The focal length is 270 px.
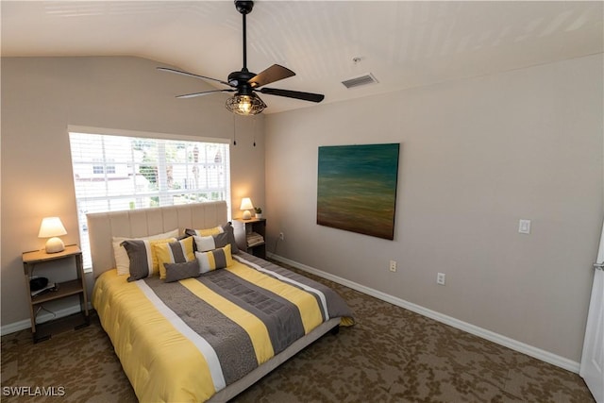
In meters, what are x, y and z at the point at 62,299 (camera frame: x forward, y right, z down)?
(2.93, -2.58, 1.06)

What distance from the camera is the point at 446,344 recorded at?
2.61 meters

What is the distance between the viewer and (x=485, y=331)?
2693 mm

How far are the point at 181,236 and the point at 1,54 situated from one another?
2.29m

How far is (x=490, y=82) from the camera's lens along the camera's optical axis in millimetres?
2494

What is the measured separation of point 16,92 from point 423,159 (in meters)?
4.05

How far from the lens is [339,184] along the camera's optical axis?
3.68 m

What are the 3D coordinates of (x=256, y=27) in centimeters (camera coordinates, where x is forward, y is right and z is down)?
(242, -41, -154)

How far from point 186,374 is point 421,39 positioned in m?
2.95

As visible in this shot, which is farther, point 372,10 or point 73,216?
point 73,216

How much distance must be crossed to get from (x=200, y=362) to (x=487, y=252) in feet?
8.70

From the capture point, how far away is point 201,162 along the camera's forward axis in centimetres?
403

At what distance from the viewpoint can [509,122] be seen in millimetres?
2426

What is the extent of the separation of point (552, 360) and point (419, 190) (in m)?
1.86

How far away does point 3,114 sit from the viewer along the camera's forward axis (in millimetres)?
2488

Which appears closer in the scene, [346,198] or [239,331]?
[239,331]

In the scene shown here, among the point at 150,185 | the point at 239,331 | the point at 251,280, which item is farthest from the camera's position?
the point at 150,185

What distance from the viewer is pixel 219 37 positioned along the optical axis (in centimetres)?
263

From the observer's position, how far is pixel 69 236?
294 cm

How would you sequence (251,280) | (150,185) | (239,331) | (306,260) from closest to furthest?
(239,331), (251,280), (150,185), (306,260)

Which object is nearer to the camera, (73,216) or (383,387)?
(383,387)

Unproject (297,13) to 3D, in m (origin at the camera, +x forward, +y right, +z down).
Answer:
(2.16, -0.03, -1.49)

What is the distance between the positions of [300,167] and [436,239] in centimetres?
215
